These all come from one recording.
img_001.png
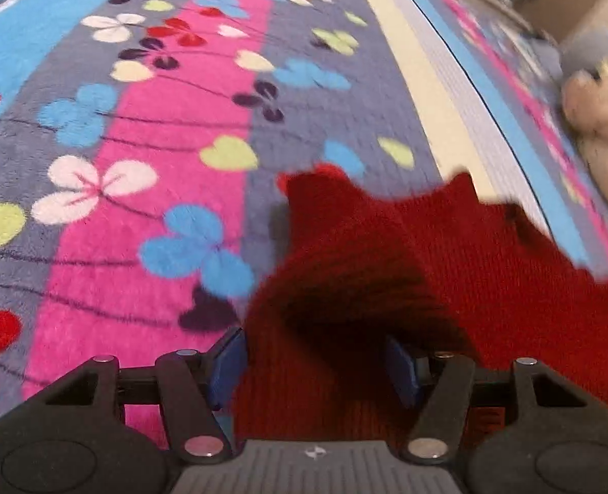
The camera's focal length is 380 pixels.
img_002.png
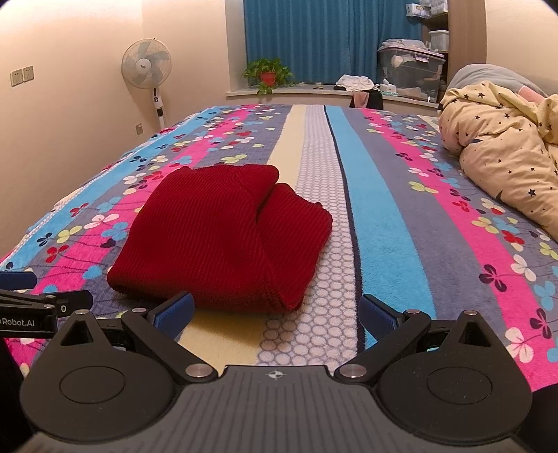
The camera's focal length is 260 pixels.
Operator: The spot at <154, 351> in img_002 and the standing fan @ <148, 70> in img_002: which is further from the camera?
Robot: the standing fan @ <148, 70> in img_002
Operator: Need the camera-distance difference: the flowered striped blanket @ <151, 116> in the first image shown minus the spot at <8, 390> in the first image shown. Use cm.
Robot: roughly 13.7 centimetres
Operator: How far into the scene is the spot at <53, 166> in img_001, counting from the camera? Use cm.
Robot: roughly 21.7 centimetres
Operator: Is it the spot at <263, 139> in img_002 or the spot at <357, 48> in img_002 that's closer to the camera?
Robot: the spot at <263, 139> in img_002
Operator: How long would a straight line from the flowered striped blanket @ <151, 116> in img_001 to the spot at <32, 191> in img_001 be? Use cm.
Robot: roughly 11.6 centimetres
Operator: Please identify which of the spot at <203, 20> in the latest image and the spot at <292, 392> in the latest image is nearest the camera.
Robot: the spot at <292, 392> in the latest image
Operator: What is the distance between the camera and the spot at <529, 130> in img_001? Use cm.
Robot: roughly 67.4 centimetres
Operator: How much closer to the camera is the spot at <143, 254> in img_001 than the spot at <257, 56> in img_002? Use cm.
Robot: 208.9 centimetres
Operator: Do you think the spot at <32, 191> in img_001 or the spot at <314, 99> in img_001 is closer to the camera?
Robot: the spot at <32, 191> in img_001
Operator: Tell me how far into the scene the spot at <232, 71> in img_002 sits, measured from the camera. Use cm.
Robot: roughly 196.8 centimetres
